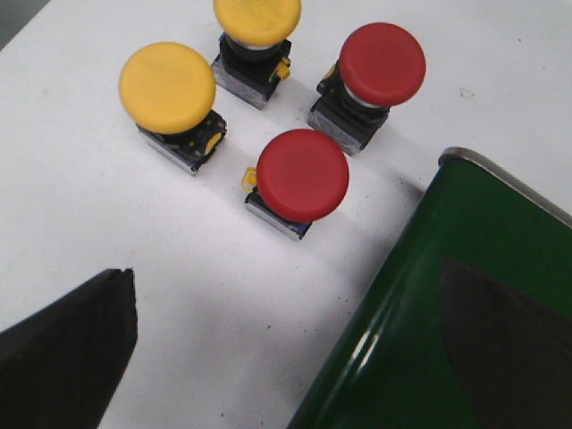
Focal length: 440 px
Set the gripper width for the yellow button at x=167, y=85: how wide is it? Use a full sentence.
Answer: Side to side, the width of the yellow button at x=167, y=85 is about 3.7 cm.
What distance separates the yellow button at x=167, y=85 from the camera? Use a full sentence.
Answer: The depth of the yellow button at x=167, y=85 is 17.6 cm.
